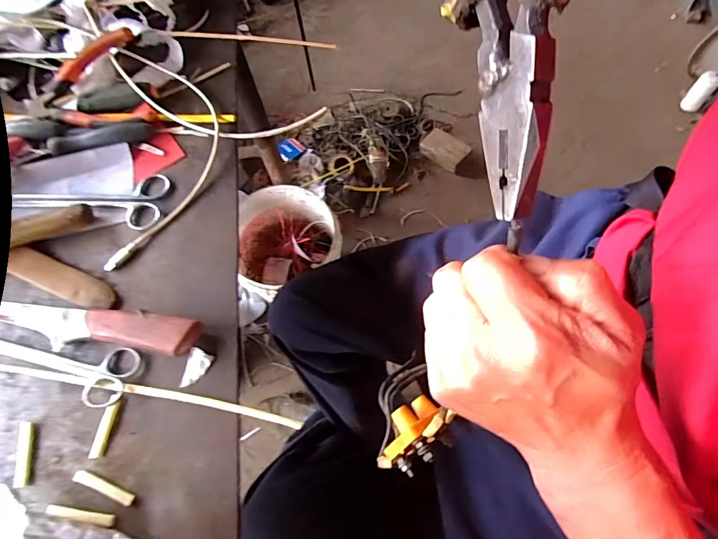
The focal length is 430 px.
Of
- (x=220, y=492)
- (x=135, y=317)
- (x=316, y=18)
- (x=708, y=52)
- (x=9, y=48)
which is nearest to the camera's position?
(x=220, y=492)

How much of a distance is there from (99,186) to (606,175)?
1258 millimetres

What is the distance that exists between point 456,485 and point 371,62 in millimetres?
1326

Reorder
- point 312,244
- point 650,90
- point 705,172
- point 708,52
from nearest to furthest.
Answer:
point 705,172
point 312,244
point 708,52
point 650,90

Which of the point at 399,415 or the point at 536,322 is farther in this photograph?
the point at 399,415

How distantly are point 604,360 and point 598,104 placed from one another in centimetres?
131.1

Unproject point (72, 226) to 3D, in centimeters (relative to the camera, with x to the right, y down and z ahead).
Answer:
(-27.0, -4.0, 40.6)

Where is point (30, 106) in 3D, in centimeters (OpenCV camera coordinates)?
(-35.2, -17.6, 46.1)

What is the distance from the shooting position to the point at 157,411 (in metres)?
0.336

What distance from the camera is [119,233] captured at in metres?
0.413

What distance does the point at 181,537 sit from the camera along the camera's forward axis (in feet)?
0.980

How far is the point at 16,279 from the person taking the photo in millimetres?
399

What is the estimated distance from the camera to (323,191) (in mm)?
1127

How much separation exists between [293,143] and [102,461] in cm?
105.8

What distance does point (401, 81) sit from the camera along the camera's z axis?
1339 millimetres

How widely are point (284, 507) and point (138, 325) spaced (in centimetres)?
24.0

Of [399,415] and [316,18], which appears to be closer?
[399,415]

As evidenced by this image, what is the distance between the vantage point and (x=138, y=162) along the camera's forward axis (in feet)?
1.468

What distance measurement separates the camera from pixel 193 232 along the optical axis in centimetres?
40.4

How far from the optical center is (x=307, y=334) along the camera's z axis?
0.548m

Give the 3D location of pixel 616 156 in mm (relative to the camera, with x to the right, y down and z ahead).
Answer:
(726, -319, 1186)

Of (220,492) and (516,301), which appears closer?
(516,301)

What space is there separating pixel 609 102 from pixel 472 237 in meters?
1.077
